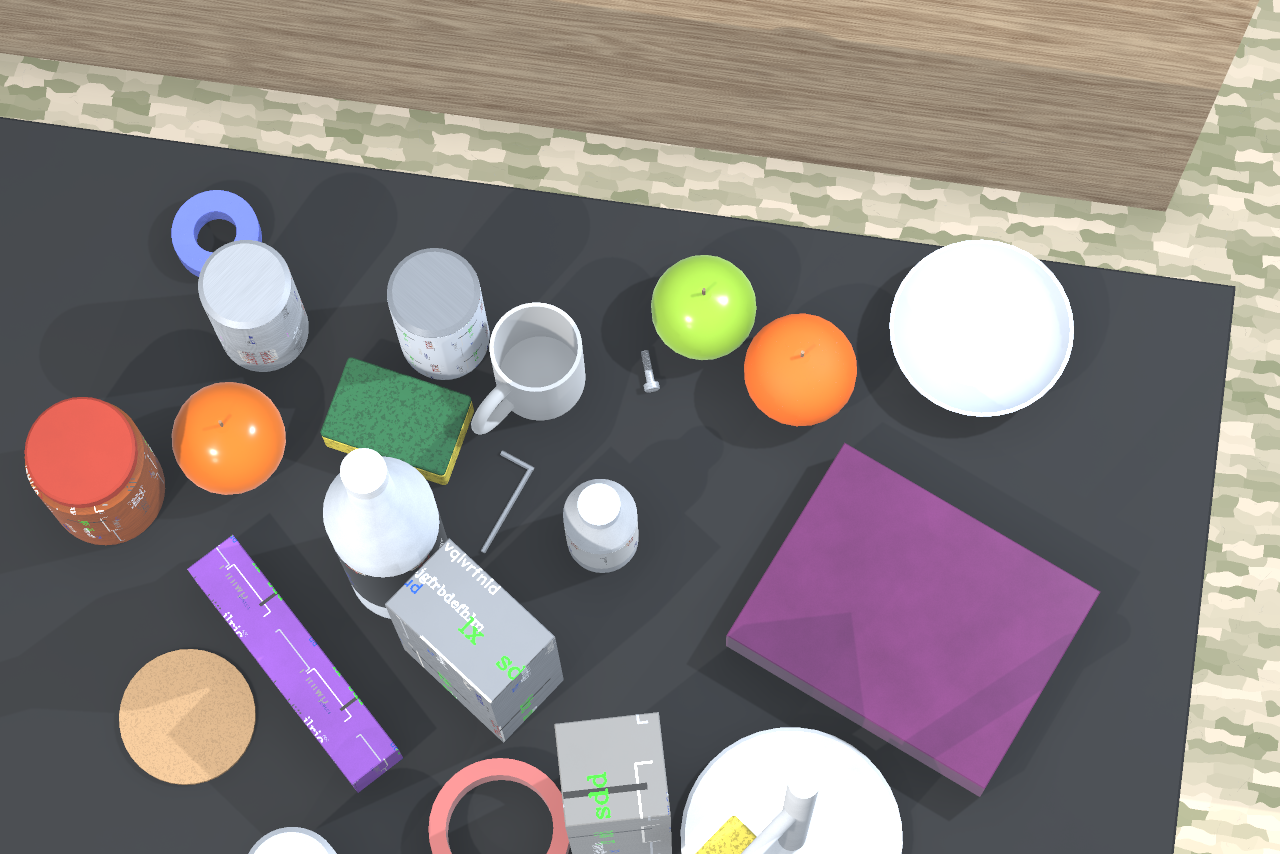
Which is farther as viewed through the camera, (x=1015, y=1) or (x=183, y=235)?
(x=1015, y=1)

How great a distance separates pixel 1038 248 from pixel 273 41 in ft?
2.451

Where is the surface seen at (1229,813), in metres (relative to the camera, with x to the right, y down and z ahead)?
(0.537, 0.352, 3.079)

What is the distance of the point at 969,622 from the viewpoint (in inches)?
94.43

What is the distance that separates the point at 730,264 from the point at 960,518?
24.8 cm

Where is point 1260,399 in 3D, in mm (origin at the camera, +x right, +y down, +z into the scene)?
(583, -26, 3175)

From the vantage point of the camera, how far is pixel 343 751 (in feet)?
7.804

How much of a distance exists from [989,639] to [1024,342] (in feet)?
0.768

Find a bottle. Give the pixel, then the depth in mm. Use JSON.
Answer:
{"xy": [381, 524], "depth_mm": 2229}

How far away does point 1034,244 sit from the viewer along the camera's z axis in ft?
10.551

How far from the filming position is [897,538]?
2414 mm

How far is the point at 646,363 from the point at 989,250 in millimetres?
265

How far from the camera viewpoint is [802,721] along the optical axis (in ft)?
7.951

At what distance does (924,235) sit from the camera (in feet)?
10.563

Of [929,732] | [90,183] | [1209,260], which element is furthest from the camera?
[1209,260]

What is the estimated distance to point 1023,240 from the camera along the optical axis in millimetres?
3217

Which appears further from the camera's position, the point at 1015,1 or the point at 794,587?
the point at 1015,1

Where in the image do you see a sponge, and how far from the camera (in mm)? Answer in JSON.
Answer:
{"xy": [398, 418], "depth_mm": 2446}

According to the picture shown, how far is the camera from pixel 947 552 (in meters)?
2.411
